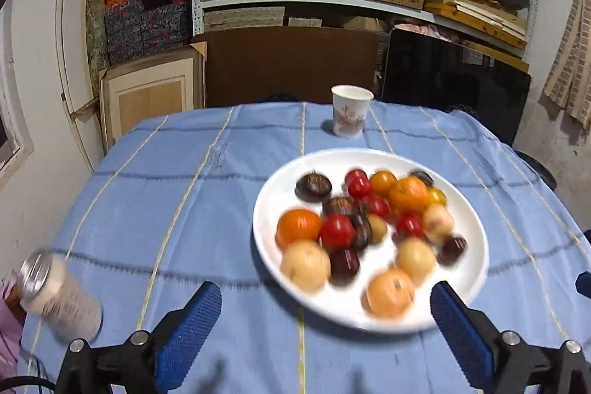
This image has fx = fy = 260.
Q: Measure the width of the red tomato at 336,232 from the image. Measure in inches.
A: 1.2
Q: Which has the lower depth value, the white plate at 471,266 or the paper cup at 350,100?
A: white plate
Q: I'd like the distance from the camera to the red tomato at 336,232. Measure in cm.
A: 22.3
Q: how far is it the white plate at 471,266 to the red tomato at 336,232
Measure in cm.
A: 15.0
